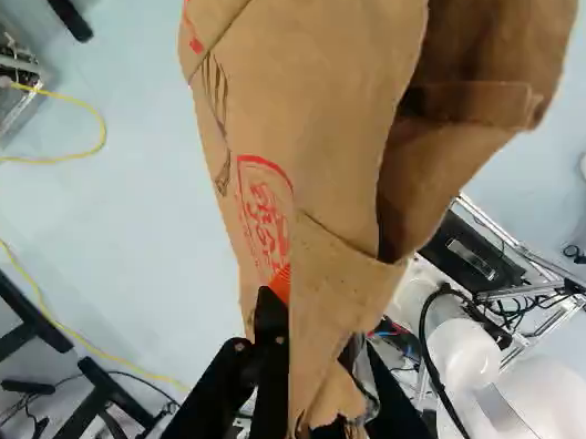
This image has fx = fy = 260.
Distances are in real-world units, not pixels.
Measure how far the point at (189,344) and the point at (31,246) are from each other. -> 0.90 m
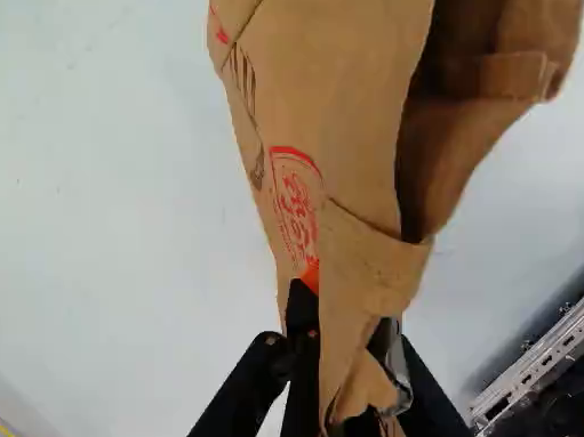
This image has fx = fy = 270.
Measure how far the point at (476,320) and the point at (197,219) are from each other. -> 0.56 m
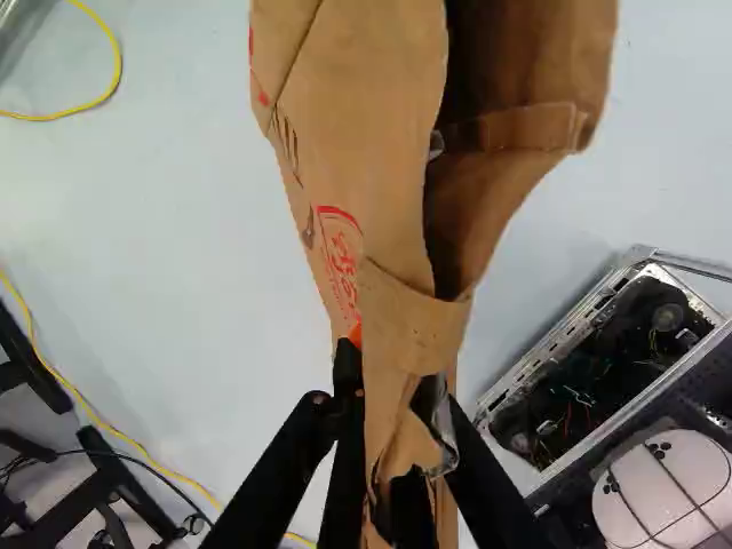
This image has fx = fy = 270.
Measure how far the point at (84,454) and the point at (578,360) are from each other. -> 1.77 m
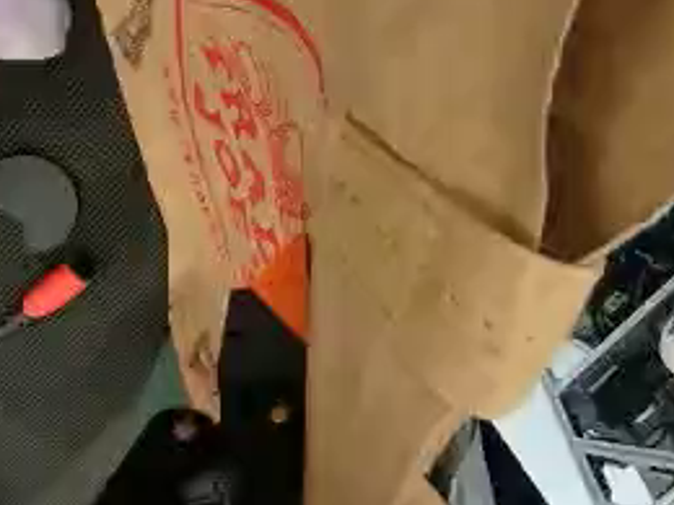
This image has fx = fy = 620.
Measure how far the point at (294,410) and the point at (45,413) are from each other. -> 0.52 m
